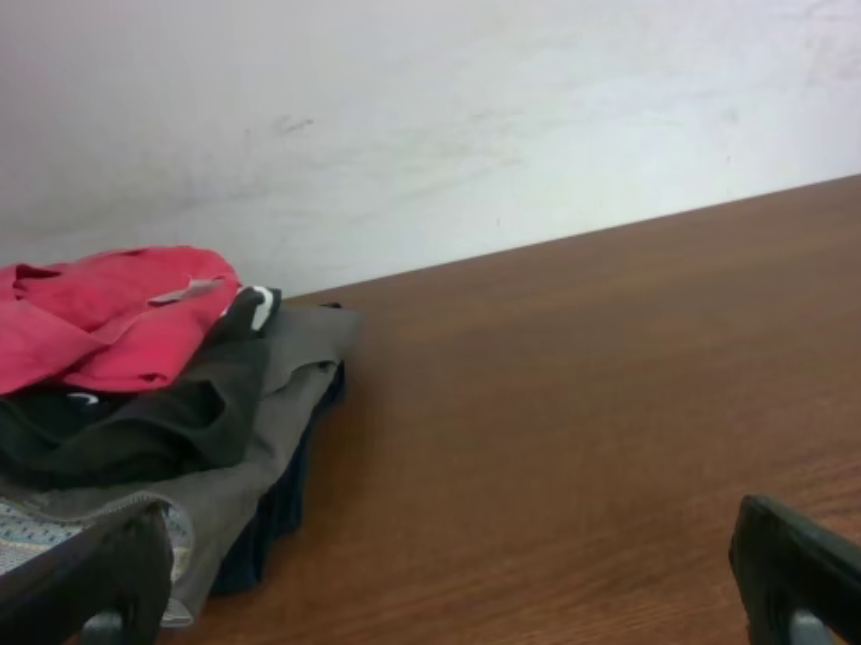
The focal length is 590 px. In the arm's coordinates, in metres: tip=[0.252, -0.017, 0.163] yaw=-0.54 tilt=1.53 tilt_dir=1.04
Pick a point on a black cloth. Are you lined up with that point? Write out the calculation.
Black cloth: at (65, 438)
Spot straight below the gripper: below the picture
Offset right in the picture ≈ -0.209 m
Offset up in the picture ≈ 0.156 m
Picture right, in the arm's axes = (cos(yaw), sin(yaw)) = (cos(-0.54), sin(-0.54)) = (0.858, -0.514)
Picture up, in the arm's axes = (-sin(yaw), cos(yaw)) = (0.514, 0.858)
Move = offset right × picture right + offset up × picture up = -0.209 × (0.858, -0.514) + 0.156 × (0.514, 0.858) = (-0.099, 0.241) m
New position = tip + move = (0.252, -0.017) + (-0.099, 0.241) = (0.153, 0.224) m
Distance to move = √((-0.099)² + 0.241²) = 0.261 m
Lined up (within 0.02 m)? 0.261 ≥ 0.02, so no
